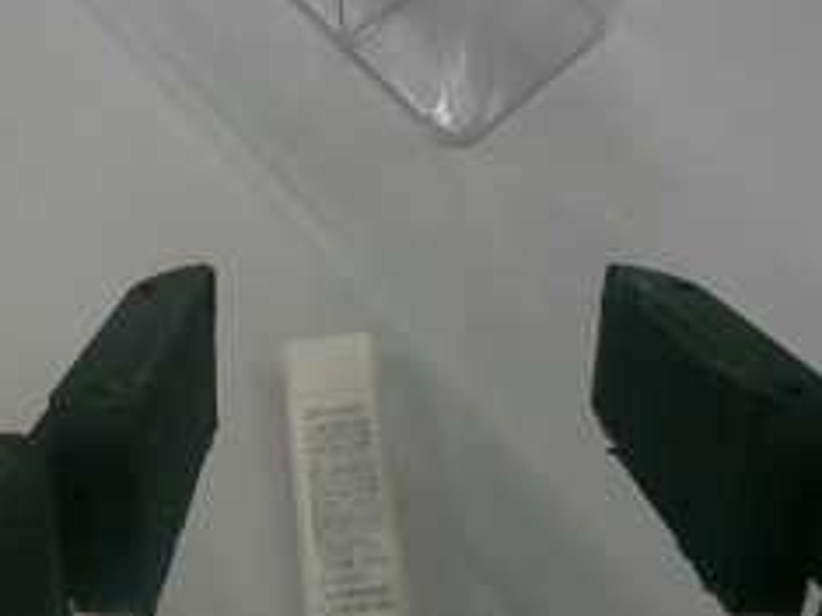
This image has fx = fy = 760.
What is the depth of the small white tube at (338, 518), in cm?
15.5
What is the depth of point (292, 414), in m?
0.161
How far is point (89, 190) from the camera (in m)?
0.192
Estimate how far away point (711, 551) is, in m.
0.076
